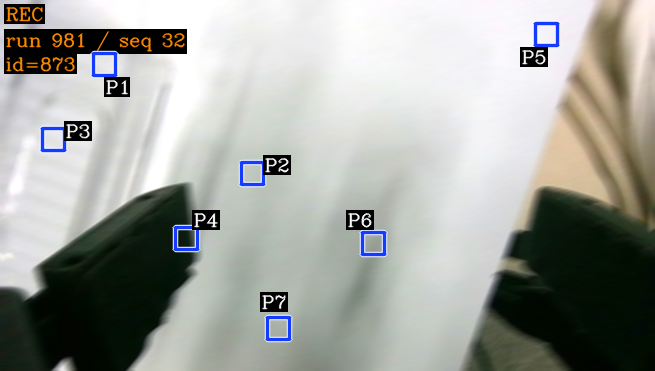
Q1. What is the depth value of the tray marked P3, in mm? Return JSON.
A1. {"estimate_mm": 175}

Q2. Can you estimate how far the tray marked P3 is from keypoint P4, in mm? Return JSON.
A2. {"estimate_mm": 145}

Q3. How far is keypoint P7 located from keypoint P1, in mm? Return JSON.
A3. {"estimate_mm": 165}

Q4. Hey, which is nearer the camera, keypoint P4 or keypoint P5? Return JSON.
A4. {"estimate": "keypoint P4"}

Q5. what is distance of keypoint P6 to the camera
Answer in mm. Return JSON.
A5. {"estimate_mm": 172}

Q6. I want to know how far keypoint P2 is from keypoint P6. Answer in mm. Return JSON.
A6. {"estimate_mm": 71}

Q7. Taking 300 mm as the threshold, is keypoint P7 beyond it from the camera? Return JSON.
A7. {"estimate": false}

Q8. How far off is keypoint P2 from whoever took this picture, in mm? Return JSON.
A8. {"estimate_mm": 173}

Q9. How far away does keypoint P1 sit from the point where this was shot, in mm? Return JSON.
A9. {"estimate_mm": 172}

